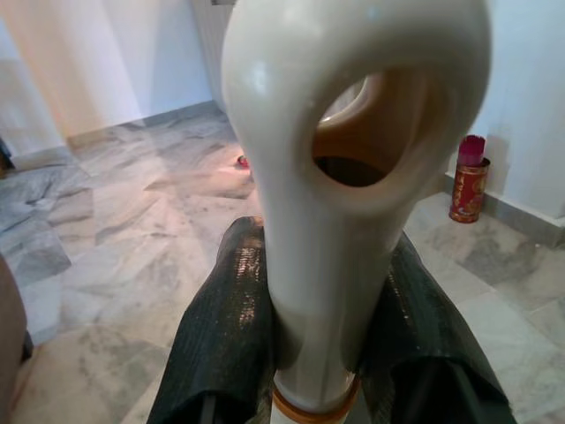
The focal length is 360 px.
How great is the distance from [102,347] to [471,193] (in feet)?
4.059

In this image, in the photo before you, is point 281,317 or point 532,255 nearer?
point 281,317

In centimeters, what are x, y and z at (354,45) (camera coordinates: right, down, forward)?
(0.9, -2.1, 4.6)

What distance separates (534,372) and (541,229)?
48.0 cm

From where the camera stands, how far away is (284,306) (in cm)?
6.2

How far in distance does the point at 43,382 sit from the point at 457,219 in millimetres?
1357

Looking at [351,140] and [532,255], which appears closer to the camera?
[351,140]

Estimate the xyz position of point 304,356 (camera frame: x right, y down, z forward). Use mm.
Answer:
(3, 28, 68)

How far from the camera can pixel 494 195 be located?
4.064 feet

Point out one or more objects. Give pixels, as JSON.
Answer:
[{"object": "broom handle", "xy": [335, 221]}]

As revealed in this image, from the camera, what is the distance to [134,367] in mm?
946

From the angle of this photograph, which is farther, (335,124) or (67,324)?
(67,324)

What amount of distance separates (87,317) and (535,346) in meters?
1.252

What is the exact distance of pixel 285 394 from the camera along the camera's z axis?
80 mm

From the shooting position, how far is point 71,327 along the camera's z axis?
1.093 metres

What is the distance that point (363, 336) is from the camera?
0.224 feet

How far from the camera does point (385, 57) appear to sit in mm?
48

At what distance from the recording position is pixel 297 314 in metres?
0.061
